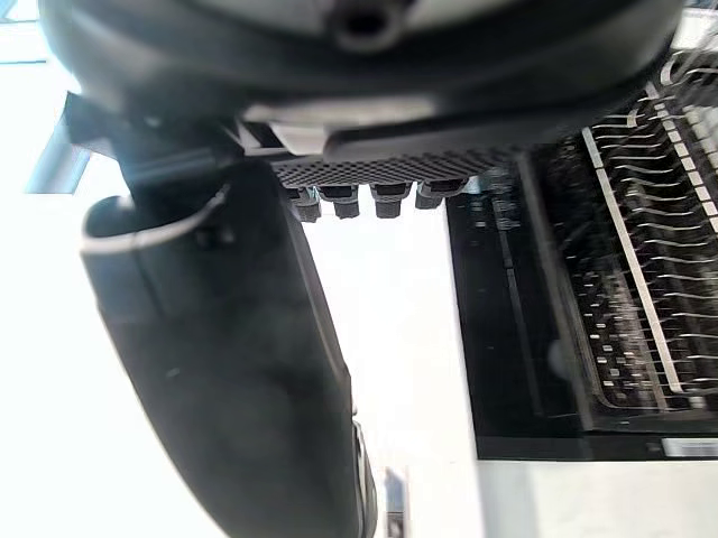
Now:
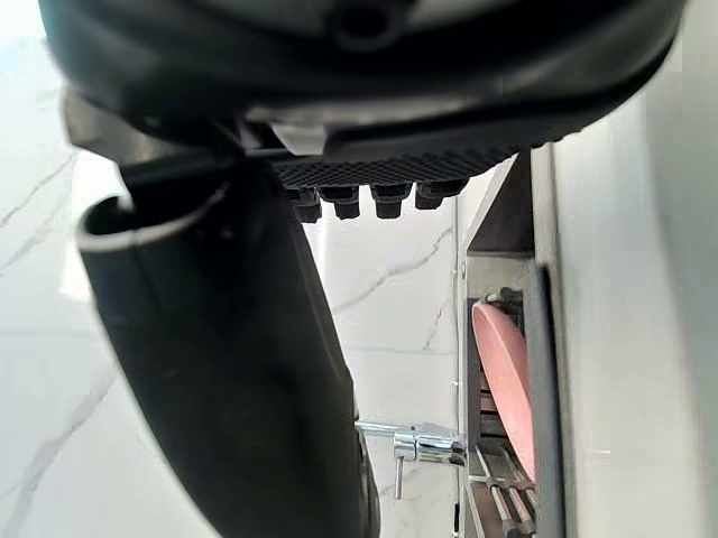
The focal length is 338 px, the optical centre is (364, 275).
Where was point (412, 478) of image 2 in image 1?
out of view
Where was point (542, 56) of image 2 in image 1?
on the gripper
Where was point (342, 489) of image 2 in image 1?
on the gripper
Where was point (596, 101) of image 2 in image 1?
on the gripper
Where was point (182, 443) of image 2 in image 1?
on the gripper
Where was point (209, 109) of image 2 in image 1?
on the gripper
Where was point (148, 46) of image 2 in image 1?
on the gripper
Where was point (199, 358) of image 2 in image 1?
on the gripper
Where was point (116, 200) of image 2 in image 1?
on the gripper
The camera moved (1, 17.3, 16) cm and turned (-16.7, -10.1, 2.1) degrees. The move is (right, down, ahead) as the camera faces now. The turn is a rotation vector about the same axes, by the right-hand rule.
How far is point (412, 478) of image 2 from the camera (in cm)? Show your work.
Same point in image 1: out of view, so can't triangulate
Depth by eye ≈ 57.7 cm
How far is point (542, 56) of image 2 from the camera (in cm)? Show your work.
Same point in image 1: it moves with the camera, so can't triangulate
Depth by eye ≈ 5.3 cm
